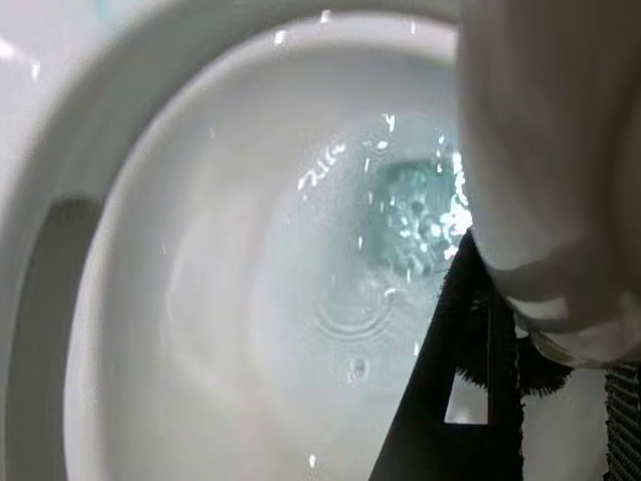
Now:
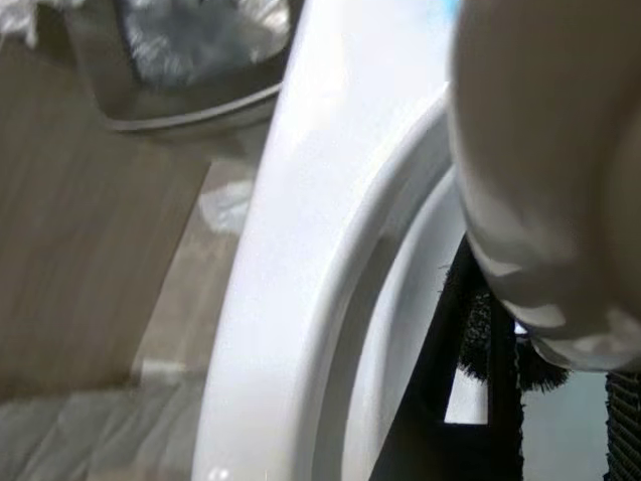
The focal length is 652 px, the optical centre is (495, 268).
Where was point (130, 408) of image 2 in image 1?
out of view
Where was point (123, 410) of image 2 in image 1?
out of view
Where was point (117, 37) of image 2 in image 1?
out of view
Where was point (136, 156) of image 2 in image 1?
out of view
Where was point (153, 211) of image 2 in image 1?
out of view
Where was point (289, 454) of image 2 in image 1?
out of view
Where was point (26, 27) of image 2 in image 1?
out of view
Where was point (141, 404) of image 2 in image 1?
out of view
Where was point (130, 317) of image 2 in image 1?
out of view
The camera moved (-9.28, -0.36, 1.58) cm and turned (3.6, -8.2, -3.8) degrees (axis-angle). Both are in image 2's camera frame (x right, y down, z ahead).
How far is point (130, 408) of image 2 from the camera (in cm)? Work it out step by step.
Match in image 1: out of view, so can't triangulate
Depth by eye ≈ 56.9 cm
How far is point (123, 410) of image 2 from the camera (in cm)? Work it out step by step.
Match in image 1: out of view, so can't triangulate
Depth by eye ≈ 56.3 cm
